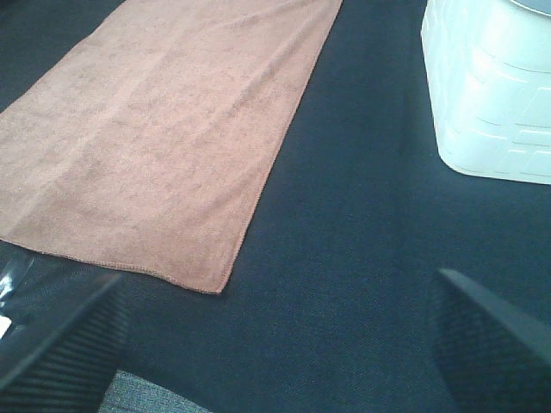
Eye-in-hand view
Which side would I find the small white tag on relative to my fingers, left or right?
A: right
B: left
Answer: B
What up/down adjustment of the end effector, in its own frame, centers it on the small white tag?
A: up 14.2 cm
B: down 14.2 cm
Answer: B
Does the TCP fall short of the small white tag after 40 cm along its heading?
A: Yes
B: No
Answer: B
